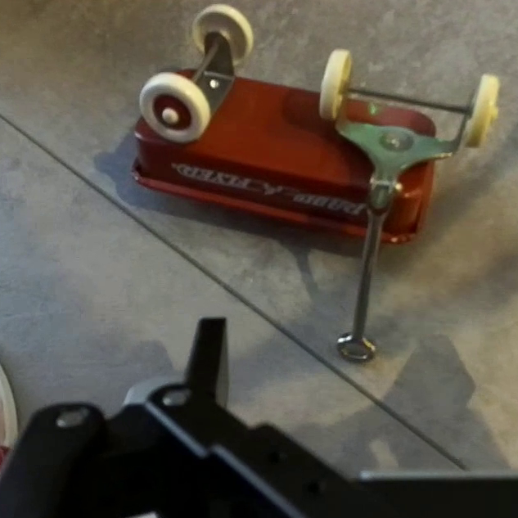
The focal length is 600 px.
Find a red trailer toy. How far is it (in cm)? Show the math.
Pixel: (293, 155)
Opposite edges: (149, 78), (424, 219)
Apparent size = sqrt((424 - 149)^2 + (219 - 78)^2) = 309 px
Actual size ≈ 9.3 cm
Distance = focal length * actual size / apparent size = 600 * 9.3 / 309 = 18.1 cm
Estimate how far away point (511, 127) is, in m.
0.216
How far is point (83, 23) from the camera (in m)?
0.247
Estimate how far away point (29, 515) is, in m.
0.087
